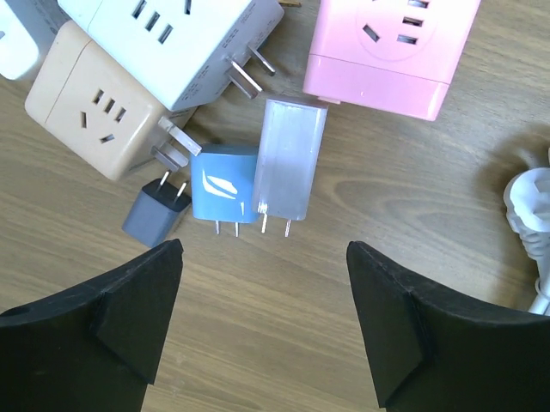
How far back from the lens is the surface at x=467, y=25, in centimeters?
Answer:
12.4
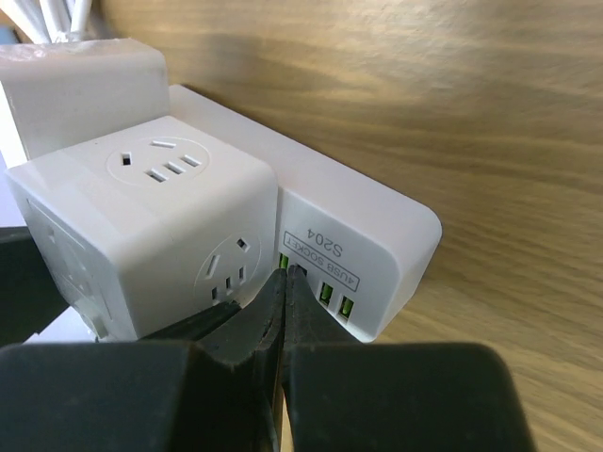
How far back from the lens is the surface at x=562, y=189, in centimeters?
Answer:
9.3
